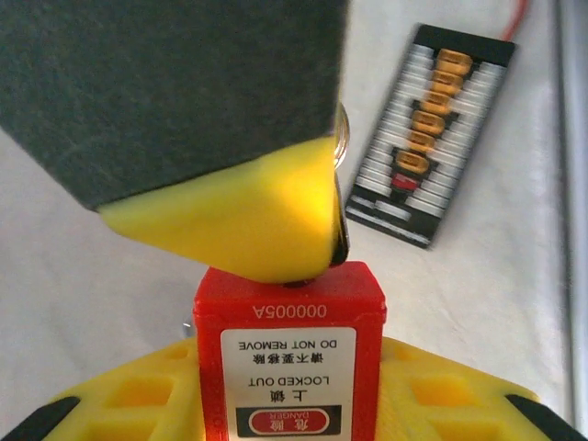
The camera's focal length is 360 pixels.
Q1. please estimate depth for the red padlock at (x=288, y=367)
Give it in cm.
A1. 7.2 centimetres

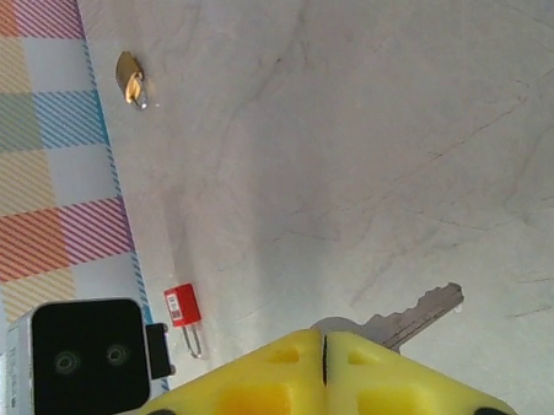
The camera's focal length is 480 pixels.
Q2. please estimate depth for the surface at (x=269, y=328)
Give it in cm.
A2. 46.3 centimetres

